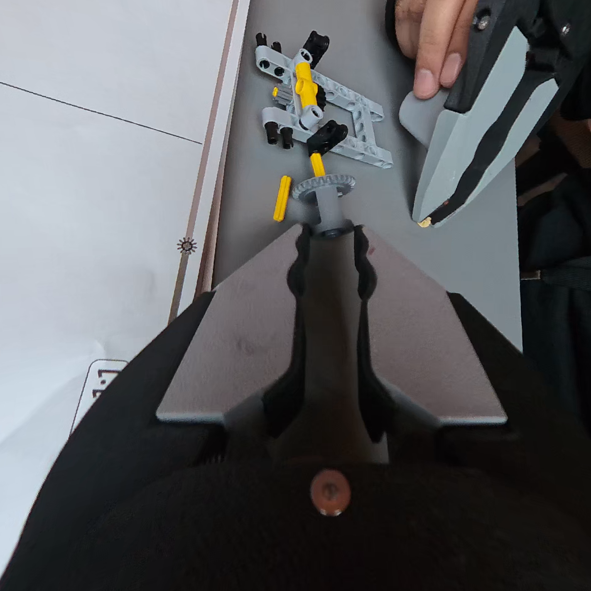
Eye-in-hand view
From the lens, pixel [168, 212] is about 12.5 cm away.
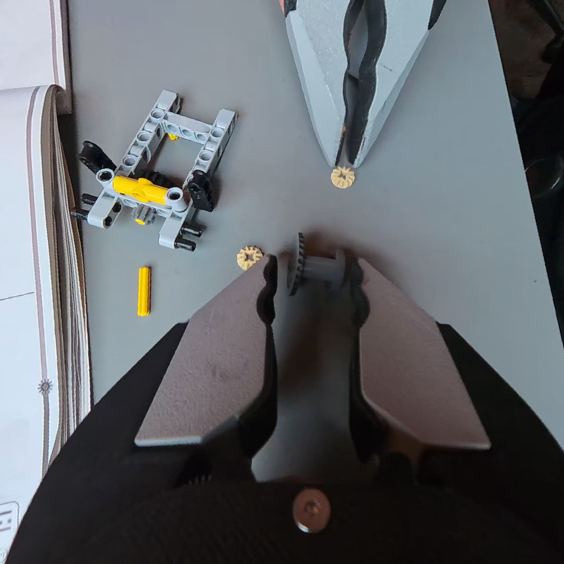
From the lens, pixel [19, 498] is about 13.2 cm away.
